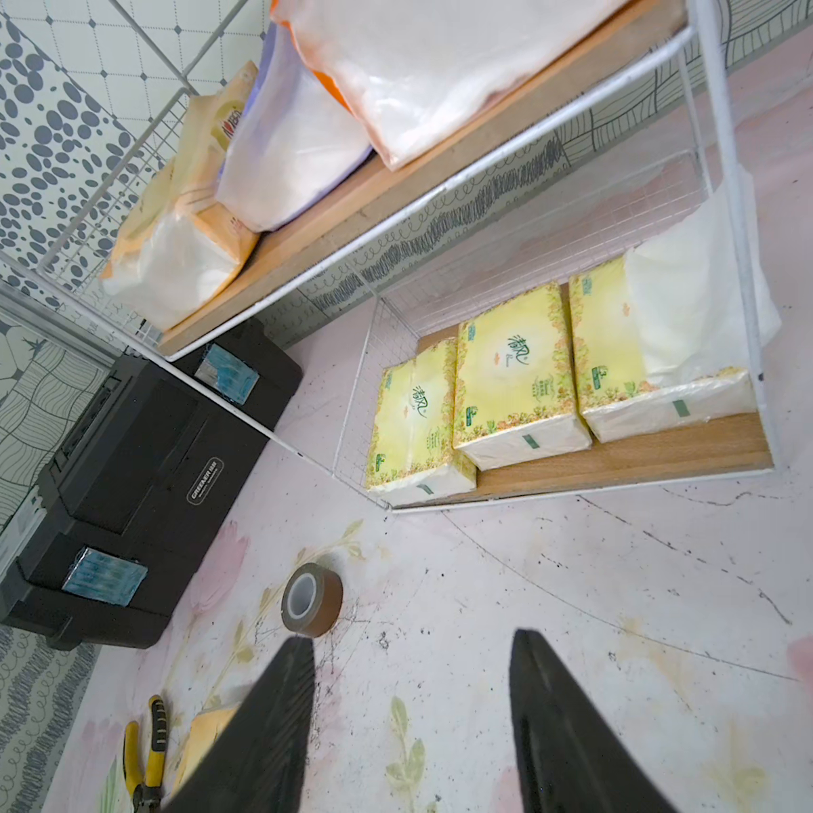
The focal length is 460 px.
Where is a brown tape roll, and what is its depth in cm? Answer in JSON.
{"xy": [311, 597], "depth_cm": 41.7}
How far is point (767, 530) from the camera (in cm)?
25.7
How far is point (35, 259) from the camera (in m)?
0.701
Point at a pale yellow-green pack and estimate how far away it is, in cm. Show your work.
Location: (515, 396)
Edge pixels: (496, 306), (525, 461)
Size in the image = √((525 − 496)² + (461 − 306)²) = 158 px
True size ≈ 12.3 cm
Depth = focal length × true size ÷ size in the image = 460 × 12.3 ÷ 158 = 35.8 cm
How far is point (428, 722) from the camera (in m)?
0.322
